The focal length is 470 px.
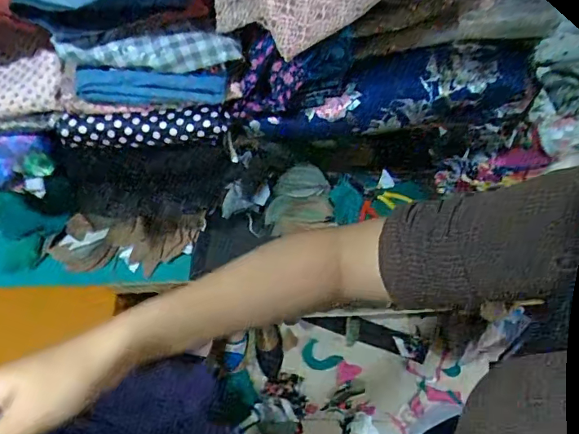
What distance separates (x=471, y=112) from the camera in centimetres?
68.6

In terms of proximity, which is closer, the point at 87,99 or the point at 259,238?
the point at 87,99

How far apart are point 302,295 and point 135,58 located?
1.242 ft

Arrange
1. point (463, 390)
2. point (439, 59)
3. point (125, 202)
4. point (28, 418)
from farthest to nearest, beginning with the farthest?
1. point (463, 390)
2. point (125, 202)
3. point (439, 59)
4. point (28, 418)

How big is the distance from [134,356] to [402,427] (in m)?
1.08

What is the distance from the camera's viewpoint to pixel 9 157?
2.330 feet

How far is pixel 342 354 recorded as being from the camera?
1.34 metres

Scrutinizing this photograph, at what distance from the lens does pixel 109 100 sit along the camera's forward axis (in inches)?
24.60

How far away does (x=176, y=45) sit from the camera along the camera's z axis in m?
0.58

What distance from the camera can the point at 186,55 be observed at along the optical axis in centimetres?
59.4

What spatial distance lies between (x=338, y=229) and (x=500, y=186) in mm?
623

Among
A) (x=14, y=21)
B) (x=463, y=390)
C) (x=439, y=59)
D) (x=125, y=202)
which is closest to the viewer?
(x=14, y=21)

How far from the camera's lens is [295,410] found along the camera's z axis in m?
1.26

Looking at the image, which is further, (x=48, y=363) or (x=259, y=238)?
(x=259, y=238)

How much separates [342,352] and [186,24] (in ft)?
3.37

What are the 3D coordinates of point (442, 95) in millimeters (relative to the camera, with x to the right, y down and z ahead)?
(214, -169, 658)

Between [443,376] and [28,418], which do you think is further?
[443,376]

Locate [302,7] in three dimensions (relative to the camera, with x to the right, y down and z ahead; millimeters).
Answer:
(14, -233, 524)

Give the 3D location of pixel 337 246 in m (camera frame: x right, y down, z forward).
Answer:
(0.041, 0.026, 0.407)

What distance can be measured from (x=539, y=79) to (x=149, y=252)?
735mm

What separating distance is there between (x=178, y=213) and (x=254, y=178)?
17.3 centimetres

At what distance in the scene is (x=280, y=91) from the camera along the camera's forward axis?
64.9cm

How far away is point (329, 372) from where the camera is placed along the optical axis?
1.32 m
